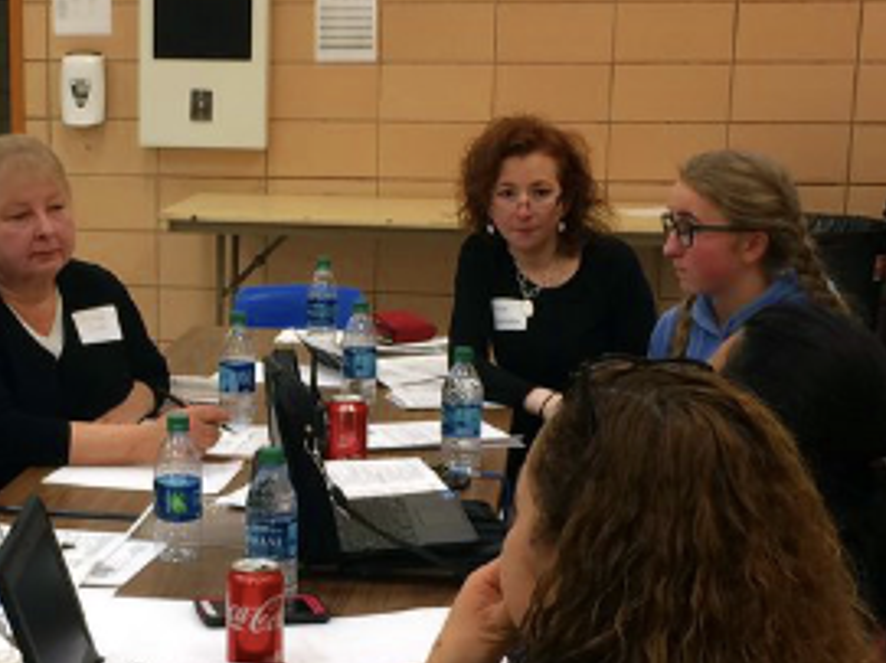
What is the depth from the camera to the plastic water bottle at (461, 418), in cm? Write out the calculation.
Edge pixels: (464, 347), (458, 490)
Real size across the view ≈ 28.2 cm
Apparent size = √((464 - 458)² + (490 - 347)²) = 143 px
Focal length ≈ 1870 px
Distance from the camera = focal length · real size / apparent size = 1870 · 28.2 / 143 = 368.8 cm
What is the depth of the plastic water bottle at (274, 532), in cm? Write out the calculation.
Edge pixels: (285, 457), (285, 592)
Real size across the view ≈ 19.5 cm
Apparent size = 592 - 457 = 135 px
Distance from the camera = focal length · real size / apparent size = 1870 · 19.5 / 135 = 270.1 cm
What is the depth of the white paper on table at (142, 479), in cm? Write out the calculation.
Edge pixels: (41, 480), (240, 470)
Real size across the view ≈ 37.5 cm
Apparent size = √((240 - 41)² + (480 - 470)²) = 199 px
Distance from the camera = focal length · real size / apparent size = 1870 · 37.5 / 199 = 352.4 cm
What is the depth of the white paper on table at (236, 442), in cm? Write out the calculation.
Edge pixels: (215, 444), (272, 444)
Real size across the view ≈ 11.4 cm
Apparent size = 272 - 215 = 57 px
Distance from the camera = focal length · real size / apparent size = 1870 · 11.4 / 57 = 374.0 cm
